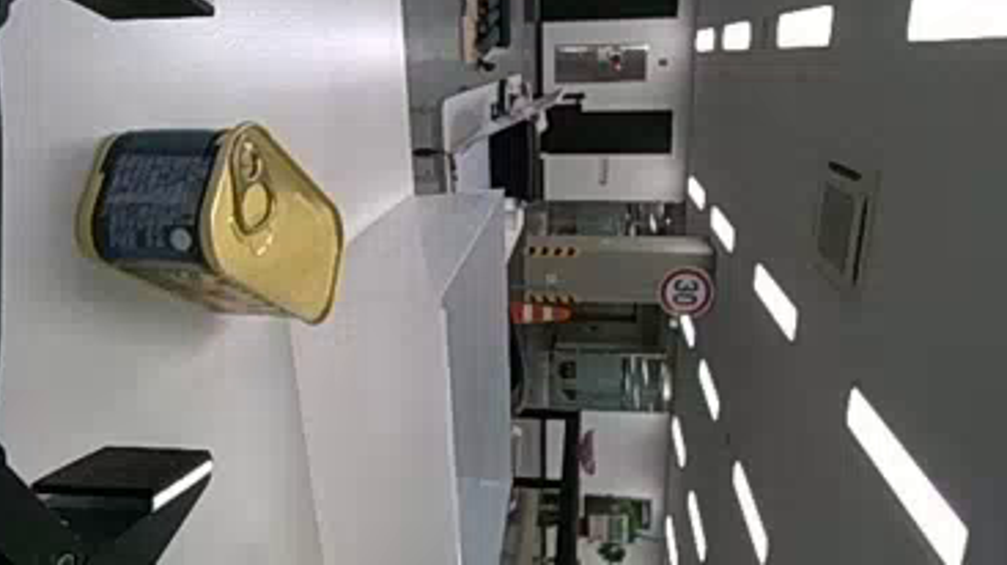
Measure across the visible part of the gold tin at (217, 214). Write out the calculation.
Real span ≈ 10.3 cm
Endpoints: (82, 195), (340, 232)
Span in the image = √((340 − 82)² + (232 − 195)²) = 261 px
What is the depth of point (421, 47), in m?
3.713
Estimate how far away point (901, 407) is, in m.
3.305
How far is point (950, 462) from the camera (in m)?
2.881
